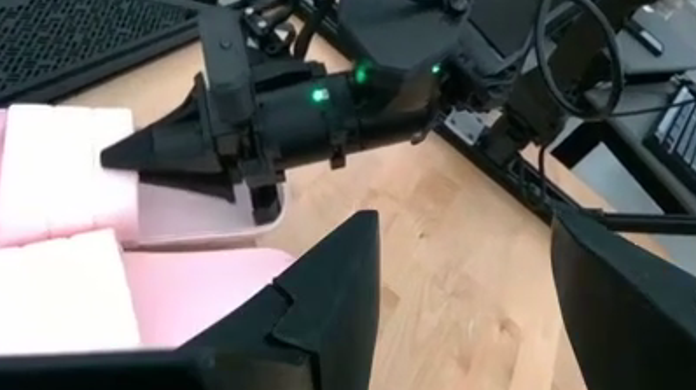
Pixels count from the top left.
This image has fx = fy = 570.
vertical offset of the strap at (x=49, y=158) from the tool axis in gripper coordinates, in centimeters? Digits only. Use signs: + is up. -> -7.7
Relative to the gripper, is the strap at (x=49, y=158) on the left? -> yep
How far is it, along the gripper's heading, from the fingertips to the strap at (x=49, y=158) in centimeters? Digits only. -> 21.9
